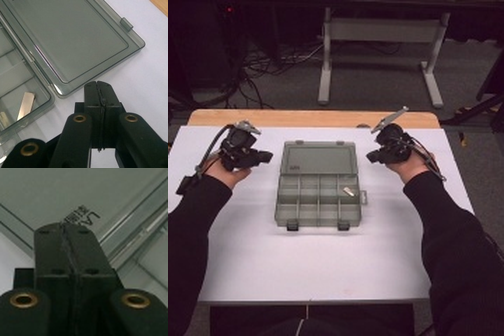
1. The surface at column 73, row 173 to the surface at column 2, row 202, how far? Round it. Write numbers in words.
six centimetres
2. The surface at column 58, row 316 to the surface at column 39, row 210, how far? Round it. Write numbers in words.
fourteen centimetres
3. The surface at column 2, row 215 to the surface at column 49, row 199, how far? Round it. Write numbers in words.
three centimetres
4. I'm checking: the surface at column 58, row 316 further than 4.2 centimetres from the camera?
yes
5. What's the depth of the surface at column 73, row 173 in this frame? Round it. Write numbers in words.
twenty-three centimetres
6. Report the depth value at the surface at column 152, row 168. Round it. Write numbers in words.
twenty-four centimetres
7. Tell me how far into the scene the surface at column 39, row 210 sits, measured from the camera. Round it. Write numbers in words.
twenty-one centimetres
8. How far away does the surface at column 49, row 199 sit from the point where this was shot? Round it. Write numbers in words.
twenty-two centimetres
